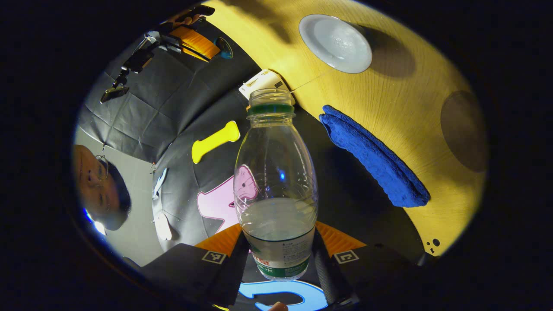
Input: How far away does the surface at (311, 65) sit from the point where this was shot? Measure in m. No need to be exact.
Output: 0.22 m
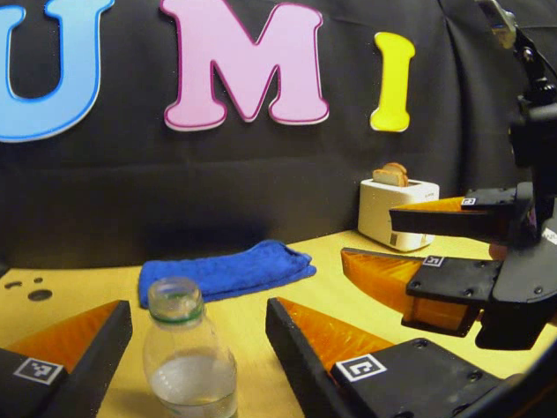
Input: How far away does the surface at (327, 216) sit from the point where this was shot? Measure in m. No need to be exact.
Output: 0.74 m
